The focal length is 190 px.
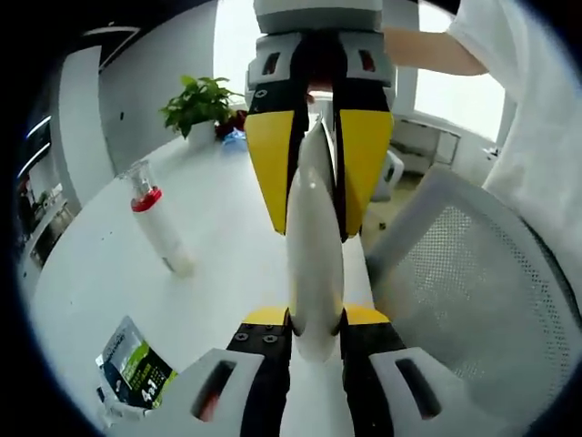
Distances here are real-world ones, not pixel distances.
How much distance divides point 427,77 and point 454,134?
74.1cm

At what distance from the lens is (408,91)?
61.80 inches

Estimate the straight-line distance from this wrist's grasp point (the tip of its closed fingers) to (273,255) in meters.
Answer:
0.156

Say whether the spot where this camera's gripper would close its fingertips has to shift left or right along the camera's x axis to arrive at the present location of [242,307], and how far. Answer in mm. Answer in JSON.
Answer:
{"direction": "left", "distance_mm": 79}

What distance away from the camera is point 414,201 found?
20.7 centimetres

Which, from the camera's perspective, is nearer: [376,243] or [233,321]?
[233,321]

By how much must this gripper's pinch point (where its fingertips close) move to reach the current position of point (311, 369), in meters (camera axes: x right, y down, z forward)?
(0.004, 0.094, 0.027)

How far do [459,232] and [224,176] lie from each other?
1.756 feet

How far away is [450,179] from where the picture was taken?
168 mm

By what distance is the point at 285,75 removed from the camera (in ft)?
0.250

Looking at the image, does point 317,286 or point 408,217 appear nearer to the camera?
point 317,286

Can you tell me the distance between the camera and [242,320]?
0.632 ft

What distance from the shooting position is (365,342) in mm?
69

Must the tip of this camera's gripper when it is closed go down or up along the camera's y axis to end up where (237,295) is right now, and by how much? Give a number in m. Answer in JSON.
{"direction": "down", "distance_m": 0.039}

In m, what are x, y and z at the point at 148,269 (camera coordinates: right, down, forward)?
(-0.269, 0.076, 0.229)

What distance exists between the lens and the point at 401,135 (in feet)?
5.869

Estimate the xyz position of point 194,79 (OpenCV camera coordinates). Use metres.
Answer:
(-0.541, -0.671, 0.580)

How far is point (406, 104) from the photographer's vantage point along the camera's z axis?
166.8 centimetres

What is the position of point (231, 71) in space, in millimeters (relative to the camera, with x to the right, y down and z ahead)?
(-872, -1685, 1494)

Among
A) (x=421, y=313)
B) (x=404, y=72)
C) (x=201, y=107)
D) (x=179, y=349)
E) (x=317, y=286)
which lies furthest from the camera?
(x=404, y=72)

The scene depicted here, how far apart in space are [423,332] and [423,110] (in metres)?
2.444

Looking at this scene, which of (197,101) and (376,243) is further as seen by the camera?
(197,101)

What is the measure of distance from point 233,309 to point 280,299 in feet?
0.196

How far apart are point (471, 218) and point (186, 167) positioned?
77.1 centimetres

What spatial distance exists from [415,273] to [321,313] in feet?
0.588

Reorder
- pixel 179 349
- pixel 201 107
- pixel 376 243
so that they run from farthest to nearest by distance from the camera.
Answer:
pixel 201 107
pixel 376 243
pixel 179 349

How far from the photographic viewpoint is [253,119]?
0.255ft
